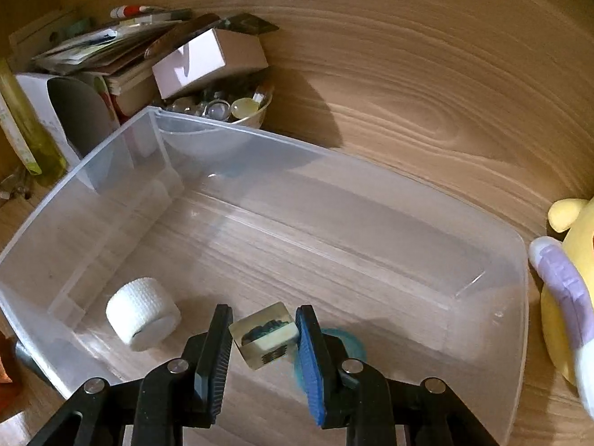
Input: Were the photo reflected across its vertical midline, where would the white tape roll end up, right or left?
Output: Right
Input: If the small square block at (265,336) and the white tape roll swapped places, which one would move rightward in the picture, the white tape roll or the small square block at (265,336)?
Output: The white tape roll
